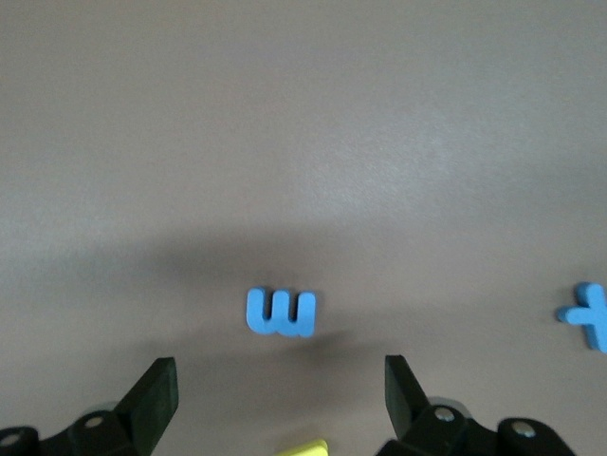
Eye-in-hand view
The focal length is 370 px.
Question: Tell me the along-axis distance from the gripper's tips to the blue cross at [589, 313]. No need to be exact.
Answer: 0.03 m along the approach axis.

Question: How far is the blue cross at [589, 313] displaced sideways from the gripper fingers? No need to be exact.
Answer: Should be 0.16 m right.

